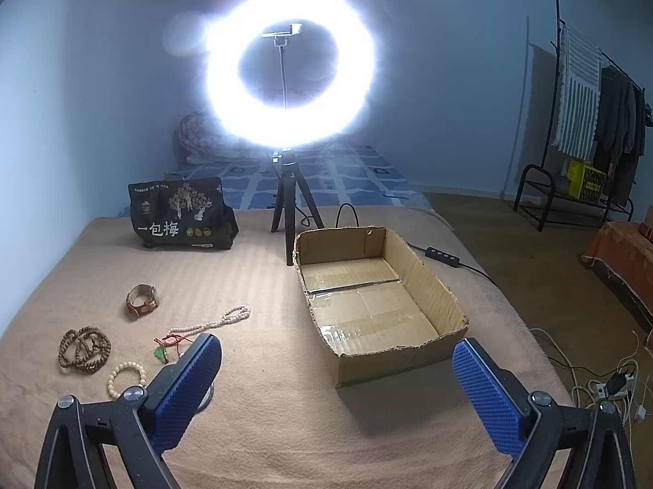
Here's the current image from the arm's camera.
<question>From this photo, how wide is the cardboard box at (x=384, y=316)?</question>
<answer>18.2 centimetres.</answer>
<question>The black snack bag at (x=169, y=212) is how far from the camera?</question>
<answer>48.9 centimetres.</answer>
<question>Which of the cardboard box at (x=384, y=316) and the small tripod at (x=290, y=177) is at the front, depth-wise?</question>
<answer>The cardboard box.</answer>
<question>Camera-to-brown leather watch at (x=139, y=292) range?</question>
<answer>38.5 centimetres.</answer>
